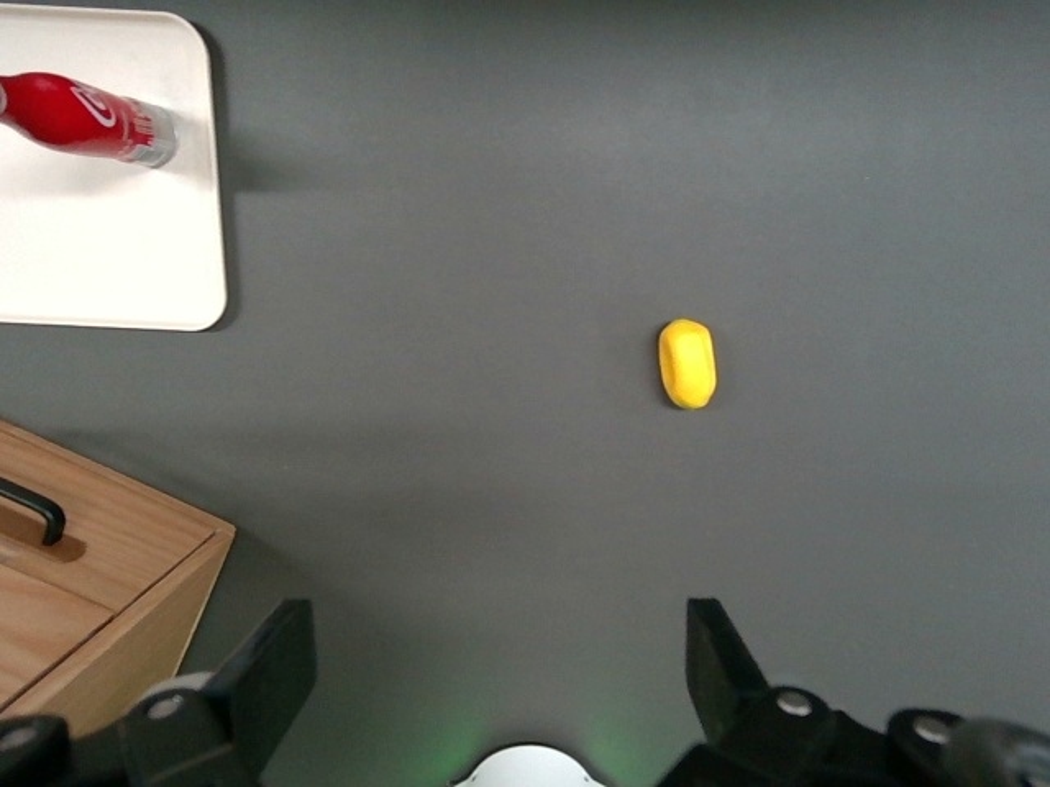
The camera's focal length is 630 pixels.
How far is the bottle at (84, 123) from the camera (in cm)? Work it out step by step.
Actual span ~ 5.1 cm
Edges: (75, 153), (96, 88)
Span in pixels = sqrt((96 - 75)**2 + (153 - 88)**2) = 68 px
Depth = focal length * actual span / span in pixels = 630 * 5.1 / 68 = 47.2 cm
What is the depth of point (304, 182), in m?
0.56
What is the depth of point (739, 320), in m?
0.58
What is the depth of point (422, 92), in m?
0.54
